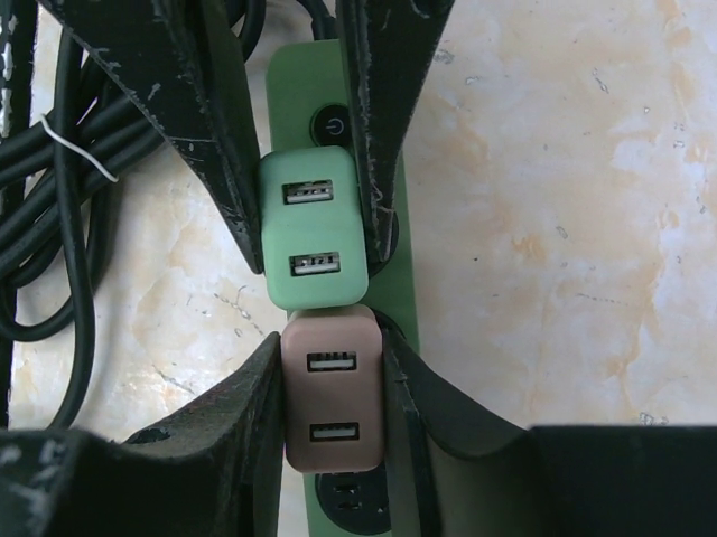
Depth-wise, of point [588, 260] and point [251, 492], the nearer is point [251, 492].
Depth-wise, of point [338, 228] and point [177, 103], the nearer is point [177, 103].
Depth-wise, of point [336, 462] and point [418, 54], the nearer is point [418, 54].
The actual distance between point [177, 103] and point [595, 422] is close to 19.5 cm.
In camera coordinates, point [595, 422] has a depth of 19.9 cm.
